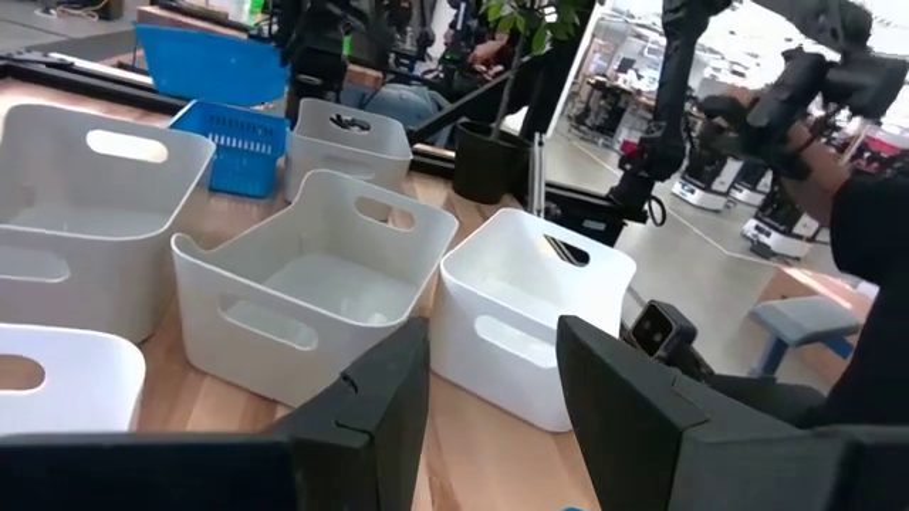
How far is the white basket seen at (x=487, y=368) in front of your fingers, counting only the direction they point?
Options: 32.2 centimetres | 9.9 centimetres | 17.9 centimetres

17.9 centimetres

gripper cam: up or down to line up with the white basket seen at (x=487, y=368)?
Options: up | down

down

